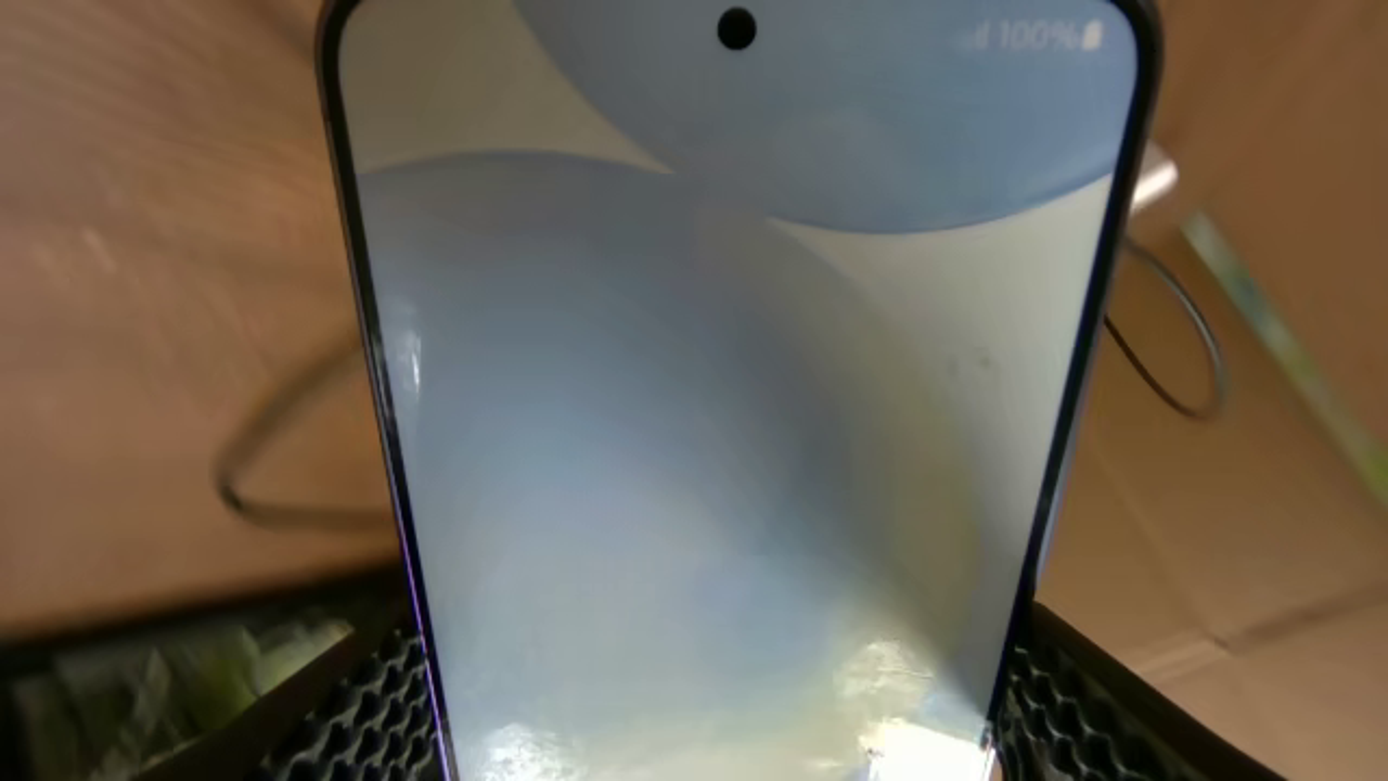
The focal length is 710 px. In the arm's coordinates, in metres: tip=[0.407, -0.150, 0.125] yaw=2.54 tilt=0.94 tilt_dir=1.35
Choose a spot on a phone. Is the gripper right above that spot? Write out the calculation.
Phone: at (734, 218)
Going straight down, the gripper lands at: (688, 640)
Gap right in the picture ≈ 0.021 m
Gap up in the picture ≈ 0.044 m
Picture right, in the arm's axes = (cos(yaw), sin(yaw)) = (cos(2.54), sin(2.54)) = (-0.824, 0.566)
Picture up, in the arm's axes = (-sin(yaw), cos(yaw)) = (-0.566, -0.824)
Move = gap right × picture right + gap up × picture up = 0.021 × (-0.824, 0.566) + 0.044 × (-0.566, -0.824) = (-0.042, -0.024) m
Goal = tip + move = (0.407, -0.150) + (-0.042, -0.024) = (0.365, -0.174) m
Length of the move = √((-0.042)² + (-0.024)²) = 0.048 m
Lined up (within 0.02 m)? 0.048 ≥ 0.02, so no
